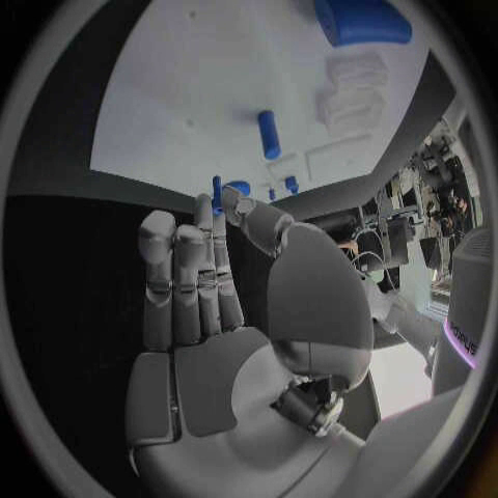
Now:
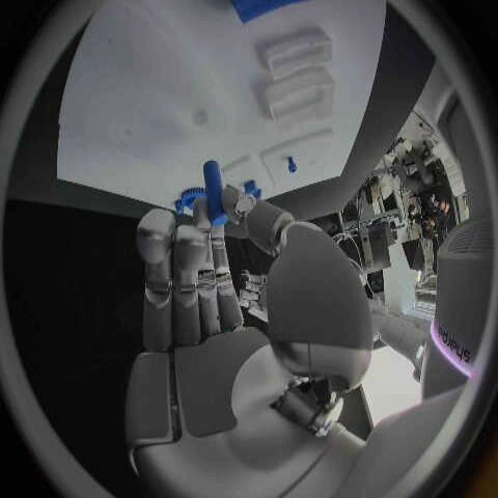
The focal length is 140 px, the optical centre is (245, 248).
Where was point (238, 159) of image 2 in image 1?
[285, 156]
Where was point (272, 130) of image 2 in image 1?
[322, 133]
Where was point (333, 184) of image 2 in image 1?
[362, 180]
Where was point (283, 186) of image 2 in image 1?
[319, 181]
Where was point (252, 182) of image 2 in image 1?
[293, 177]
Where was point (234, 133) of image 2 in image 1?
[290, 133]
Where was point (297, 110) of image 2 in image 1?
[347, 118]
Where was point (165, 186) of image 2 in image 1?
[209, 178]
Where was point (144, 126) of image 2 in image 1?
[205, 117]
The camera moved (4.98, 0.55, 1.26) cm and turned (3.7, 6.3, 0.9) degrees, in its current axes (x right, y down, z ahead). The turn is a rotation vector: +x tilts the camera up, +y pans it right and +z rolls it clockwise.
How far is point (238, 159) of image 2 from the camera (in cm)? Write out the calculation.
In image 1: (285, 156)
Lens distortion: too large to triangulate
Depth by eye ≈ 19.3 cm
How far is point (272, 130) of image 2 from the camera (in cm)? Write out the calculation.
In image 1: (322, 133)
Lens distortion: too large to triangulate
Depth by eye ≈ 15.1 cm
